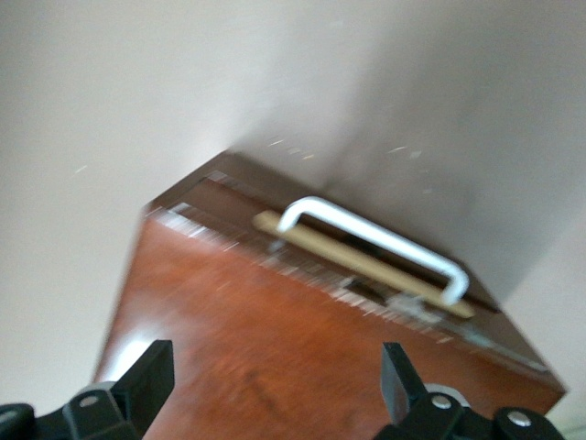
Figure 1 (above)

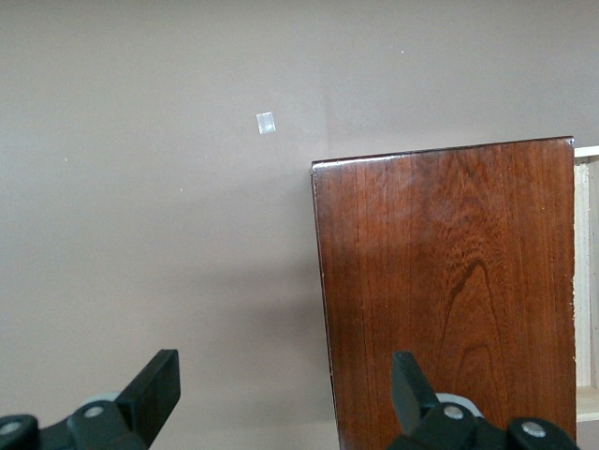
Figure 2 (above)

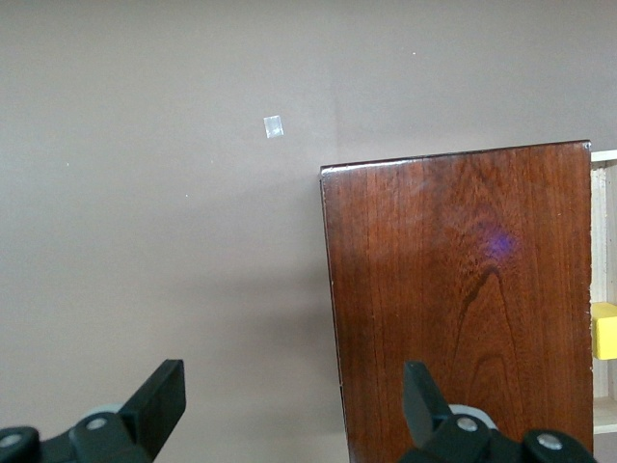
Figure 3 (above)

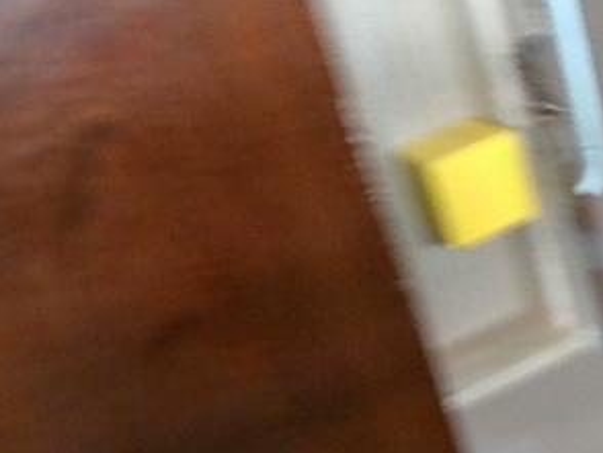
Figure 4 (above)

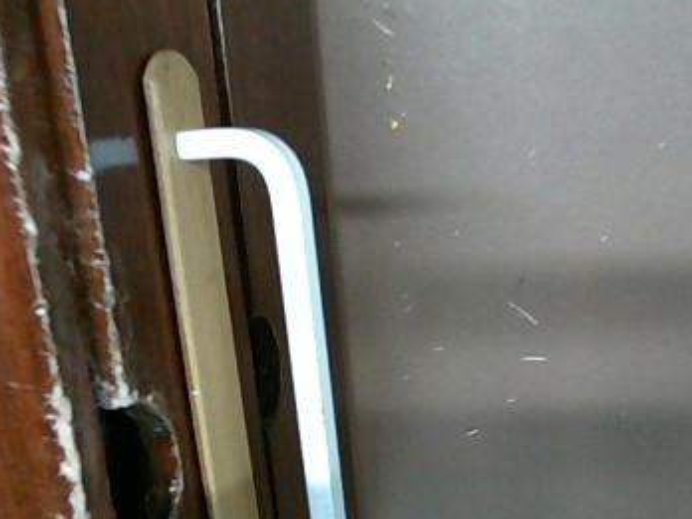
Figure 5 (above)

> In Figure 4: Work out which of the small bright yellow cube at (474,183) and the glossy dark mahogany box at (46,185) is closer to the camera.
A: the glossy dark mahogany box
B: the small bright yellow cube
A
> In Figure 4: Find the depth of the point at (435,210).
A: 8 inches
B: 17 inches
B
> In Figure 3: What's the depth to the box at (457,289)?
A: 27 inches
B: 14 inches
B
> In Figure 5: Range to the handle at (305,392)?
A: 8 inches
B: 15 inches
A
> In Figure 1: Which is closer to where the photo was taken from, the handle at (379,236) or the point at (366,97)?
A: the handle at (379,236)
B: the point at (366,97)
A
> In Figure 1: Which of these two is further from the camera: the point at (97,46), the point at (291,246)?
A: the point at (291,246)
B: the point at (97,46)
B
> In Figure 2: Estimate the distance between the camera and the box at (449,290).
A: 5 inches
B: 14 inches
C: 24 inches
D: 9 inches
B
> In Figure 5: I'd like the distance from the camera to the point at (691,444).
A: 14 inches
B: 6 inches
A
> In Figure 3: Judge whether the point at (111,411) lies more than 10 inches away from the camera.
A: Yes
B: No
B
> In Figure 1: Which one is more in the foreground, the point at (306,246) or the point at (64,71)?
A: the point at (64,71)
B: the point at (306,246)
B
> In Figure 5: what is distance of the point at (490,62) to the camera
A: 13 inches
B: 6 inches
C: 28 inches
A
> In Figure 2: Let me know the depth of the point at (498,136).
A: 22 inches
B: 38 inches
A
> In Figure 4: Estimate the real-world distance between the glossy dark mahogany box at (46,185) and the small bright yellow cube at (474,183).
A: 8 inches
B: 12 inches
A
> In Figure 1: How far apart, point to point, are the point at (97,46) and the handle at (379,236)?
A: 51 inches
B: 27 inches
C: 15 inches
C
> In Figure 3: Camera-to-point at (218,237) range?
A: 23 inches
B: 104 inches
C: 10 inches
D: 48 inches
A
